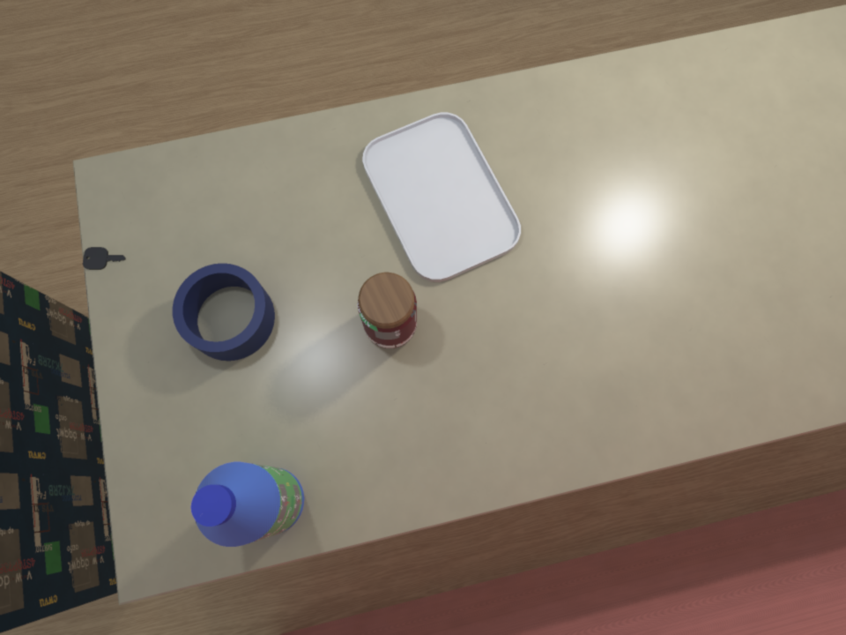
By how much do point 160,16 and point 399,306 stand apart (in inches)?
55.69

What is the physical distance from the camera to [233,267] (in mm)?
686

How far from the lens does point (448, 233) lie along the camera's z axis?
0.747 m

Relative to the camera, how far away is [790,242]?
0.751m

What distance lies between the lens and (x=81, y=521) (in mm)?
1090

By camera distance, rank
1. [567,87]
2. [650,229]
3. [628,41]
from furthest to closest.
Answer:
1. [628,41]
2. [567,87]
3. [650,229]

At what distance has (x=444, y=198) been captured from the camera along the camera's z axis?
758 millimetres

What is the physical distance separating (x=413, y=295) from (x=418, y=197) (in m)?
0.179

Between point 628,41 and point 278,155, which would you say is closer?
point 278,155

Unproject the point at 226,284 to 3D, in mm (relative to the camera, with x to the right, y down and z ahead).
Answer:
(-223, -37, 721)

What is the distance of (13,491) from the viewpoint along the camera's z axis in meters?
0.925

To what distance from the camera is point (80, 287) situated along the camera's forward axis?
56.52 inches

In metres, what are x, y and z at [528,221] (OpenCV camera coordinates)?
(0.125, -0.113, 0.755)

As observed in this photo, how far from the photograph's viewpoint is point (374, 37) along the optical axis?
161.5 centimetres

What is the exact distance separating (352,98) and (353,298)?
0.991 meters

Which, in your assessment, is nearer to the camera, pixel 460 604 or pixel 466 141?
pixel 466 141

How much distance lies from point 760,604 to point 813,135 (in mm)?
559
